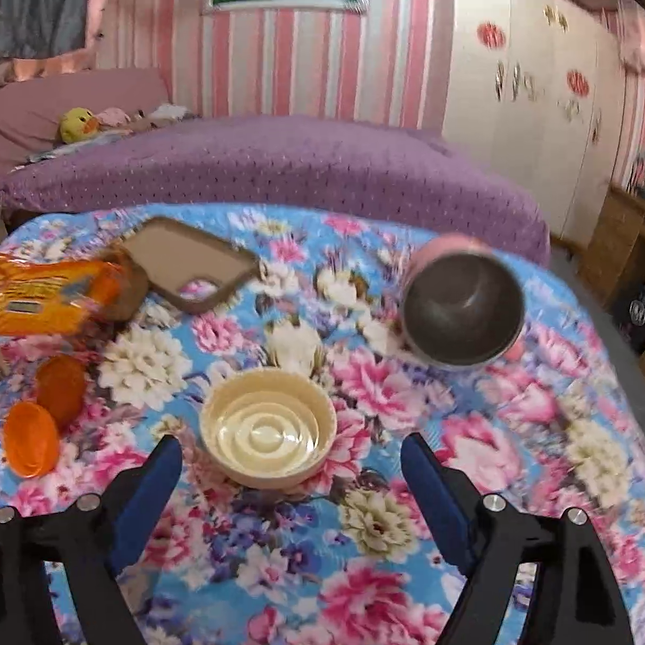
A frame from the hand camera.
### To slide the cream lid toward the pink cup, which way do I push it, right or left, from the camera's view?
right

### Nudge the pink cup a little leftward in the picture: are the cream lid and the pink cup then closer together or further apart?
closer together

### Was the camera aimed too far right to have the brown phone case at [194, 265] centred?
yes

### Rejecting the object shown lower in the frame, which of the cream lid or the pink cup would be chosen?
the pink cup

